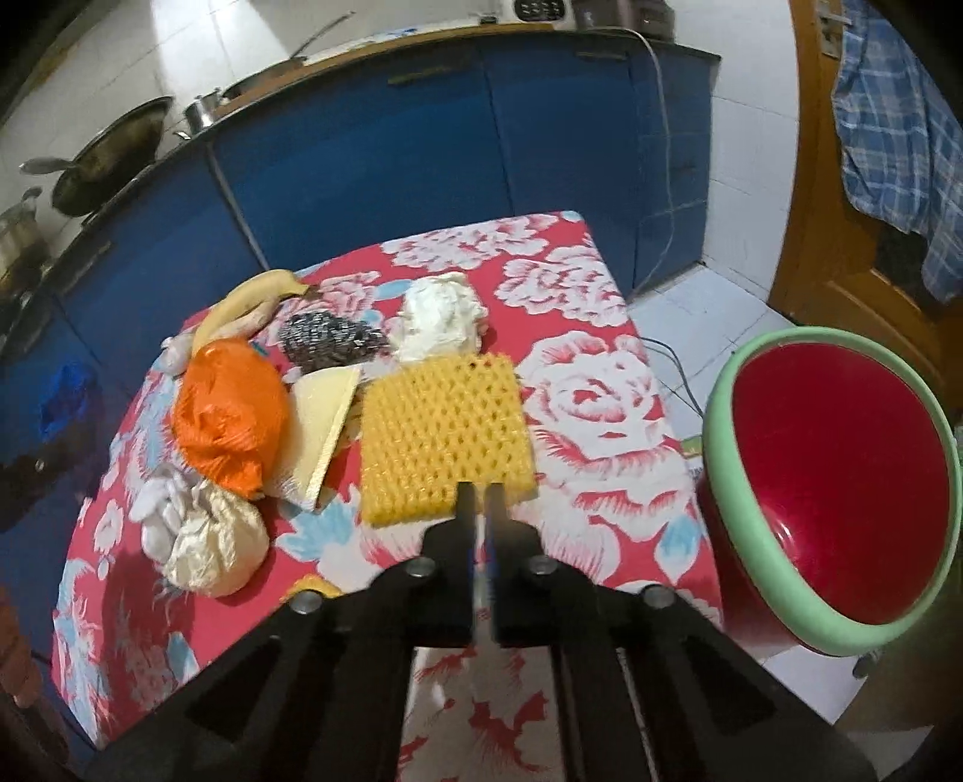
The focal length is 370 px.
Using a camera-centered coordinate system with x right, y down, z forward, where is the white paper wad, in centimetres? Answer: [-1.9, -4.0, 19.3]
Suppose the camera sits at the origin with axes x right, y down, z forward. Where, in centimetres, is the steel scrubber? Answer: [-9.9, -3.4, 22.9]
